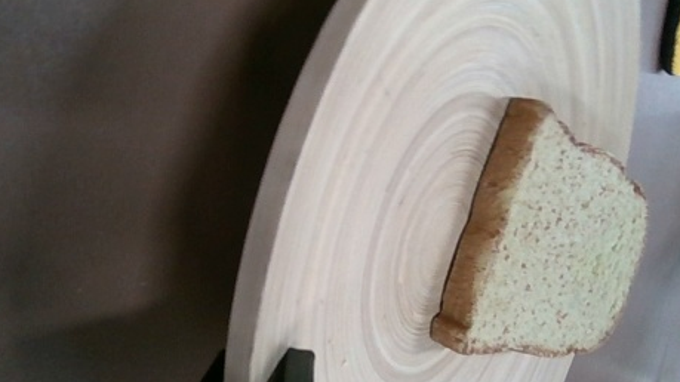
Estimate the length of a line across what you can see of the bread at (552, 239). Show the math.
True span: about 10.9 cm
Opposite edges: (514, 351), (585, 144)
Span in the image = sqrt((585 - 514)^2 + (351 - 144)^2) = 219 px
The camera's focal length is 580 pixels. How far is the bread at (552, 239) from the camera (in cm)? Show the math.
Depth = focal length * true span / span in the image = 580 * 10.9 / 219 = 28.9 cm
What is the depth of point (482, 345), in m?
0.265
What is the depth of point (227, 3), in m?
0.155
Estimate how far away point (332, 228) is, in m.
0.179
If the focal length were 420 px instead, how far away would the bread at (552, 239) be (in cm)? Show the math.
Depth = focal length * true span / span in the image = 420 * 10.9 / 219 = 20.9 cm
